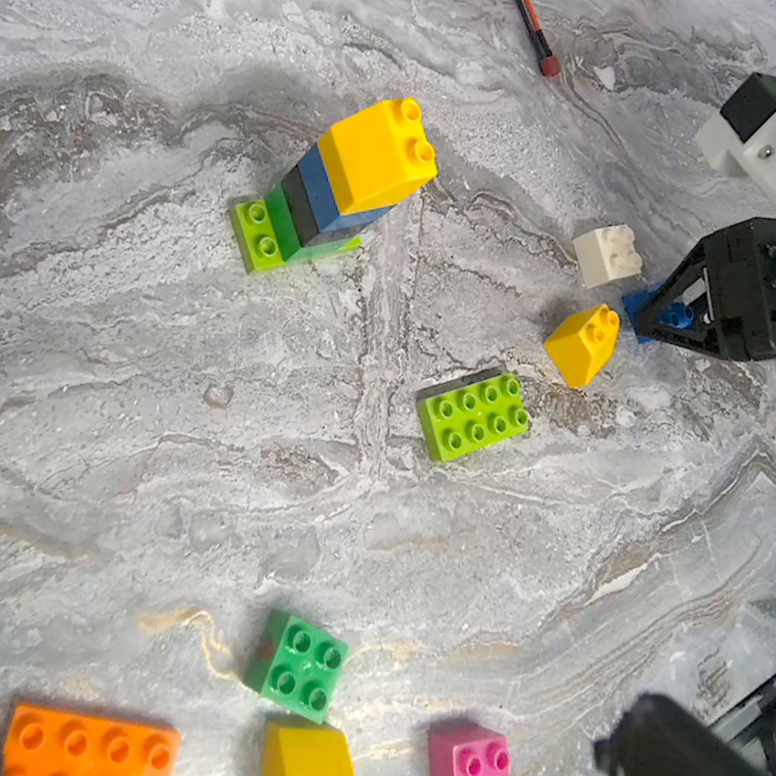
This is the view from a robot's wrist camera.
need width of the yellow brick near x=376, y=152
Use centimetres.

4.1 centimetres

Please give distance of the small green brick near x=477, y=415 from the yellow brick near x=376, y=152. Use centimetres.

15.3 centimetres

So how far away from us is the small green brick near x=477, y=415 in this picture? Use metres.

0.358 metres

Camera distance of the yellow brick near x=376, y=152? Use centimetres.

26.6 centimetres

